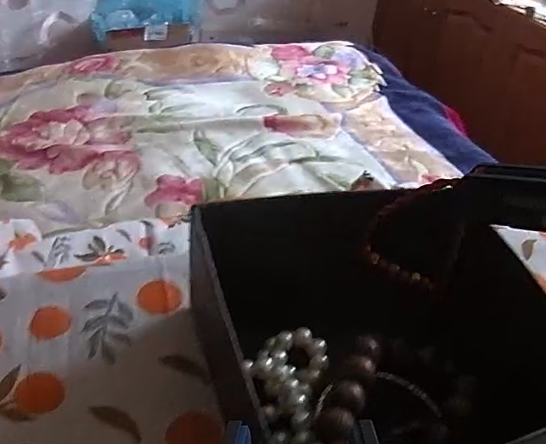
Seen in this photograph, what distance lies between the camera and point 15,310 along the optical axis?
0.723ft

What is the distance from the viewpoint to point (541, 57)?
1388 millimetres

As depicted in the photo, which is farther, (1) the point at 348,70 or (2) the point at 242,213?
(1) the point at 348,70

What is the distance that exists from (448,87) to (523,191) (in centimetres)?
180.2

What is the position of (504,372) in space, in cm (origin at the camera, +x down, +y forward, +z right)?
(6.3, 20.5, 10.1)

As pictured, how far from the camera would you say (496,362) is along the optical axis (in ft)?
0.691

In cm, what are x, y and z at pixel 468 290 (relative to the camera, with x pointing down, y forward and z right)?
(3.0, 22.9, 9.1)

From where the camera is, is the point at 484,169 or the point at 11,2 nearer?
the point at 484,169

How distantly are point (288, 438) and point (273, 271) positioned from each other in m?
0.078

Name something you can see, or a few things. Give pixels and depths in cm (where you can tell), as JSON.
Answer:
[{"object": "pearl string", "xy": [295, 374]}, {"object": "floral quilt", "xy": [99, 137], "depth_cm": 93.3}, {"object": "reddish bead bracelet", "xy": [385, 263]}, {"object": "cluttered wooden cabinet", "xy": [541, 60], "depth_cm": 139.3}]

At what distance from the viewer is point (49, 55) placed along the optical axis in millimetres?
1775

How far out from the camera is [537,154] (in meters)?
1.468

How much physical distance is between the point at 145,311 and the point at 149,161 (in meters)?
0.677

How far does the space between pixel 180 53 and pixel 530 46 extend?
40.68 inches

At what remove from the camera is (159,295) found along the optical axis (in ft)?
0.782

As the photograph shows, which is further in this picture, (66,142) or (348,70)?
(348,70)

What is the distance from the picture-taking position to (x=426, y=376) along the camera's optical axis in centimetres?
19.8

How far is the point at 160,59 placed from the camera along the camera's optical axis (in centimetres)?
122.5
